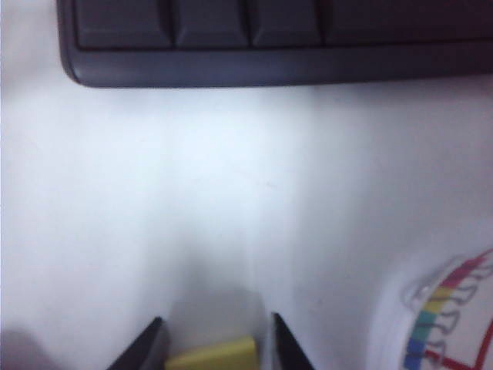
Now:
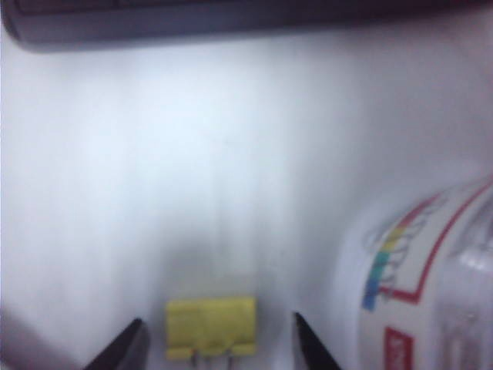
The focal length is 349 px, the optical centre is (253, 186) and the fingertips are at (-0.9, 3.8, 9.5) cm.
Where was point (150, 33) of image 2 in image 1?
[201, 77]
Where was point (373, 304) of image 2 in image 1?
[418, 368]
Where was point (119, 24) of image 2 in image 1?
[172, 66]
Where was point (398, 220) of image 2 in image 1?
[440, 278]
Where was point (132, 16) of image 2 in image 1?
[185, 60]
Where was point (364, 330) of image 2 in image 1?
out of view
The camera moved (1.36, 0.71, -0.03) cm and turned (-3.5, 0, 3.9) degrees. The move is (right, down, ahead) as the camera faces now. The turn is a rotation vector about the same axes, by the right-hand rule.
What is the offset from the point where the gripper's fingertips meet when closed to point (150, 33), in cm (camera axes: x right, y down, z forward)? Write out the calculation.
In image 1: (201, 77)
Lens distortion: small
Without the rotation = (201, 77) rotated by (3.5, 0, -3.9) degrees = (192, 57)
Disparity in x = 192 − 150 = 42 px
Pixels from centre = 192 − 253 = -61 px
Depth = (focal length × move right − pixels from centre × move ahead) / disparity = (349 × 1.36 − (-61) × (-0.03)) / 42 = (474.64 − 1.83) / 42 = 472.81 / 42 = 11.3 cm
Right of the camera = (x − centre x) × depth / focal length = (150 − 253) × 11.3 / 349 = -3.3 cm
Down from the camera = (y − centre y) × depth / focal length = (33 − 186) × 11.3 / 349 = -5.0 cm
Offset = (right, down, depth) − fingertips = (-3.3, -5.0, 11.3) − (-0.9, 3.8, 9.5) = (-2.4, -8.8, 1.8) cm
Between the fingers? no
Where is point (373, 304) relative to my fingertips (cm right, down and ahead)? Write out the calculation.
In image 1: (418, 368)
Lens distortion: small
Without the rotation = (418, 368) rotated by (3.5, 0, -3.9) degrees = (424, 331)
Disparity in x = 424 − 373 = 51 px
Pixels from centre = 424 − 253 = 171 px
Depth = (focal length × move right − pixels from centre × move ahead) / disparity = (349 × 1.36 − 171 × (-0.03)) / 51 = (474.64 − (-5.13)) / 51 = 479.77 / 51 = 9.4 cm
Right of the camera = (x − centre x) × depth / focal length = (373 − 253) × 9.4 / 349 = 3.2 cm
Down from the camera = (y − centre y) × depth / focal length = (304 − 186) × 9.4 / 349 = 3.2 cm
Offset = (right, down, depth) − fingertips = (3.2, 3.2, 9.4) − (-0.9, 3.8, 9.5) = (4.1, -0.6, -0.1) cm
Between the fingers? maybe
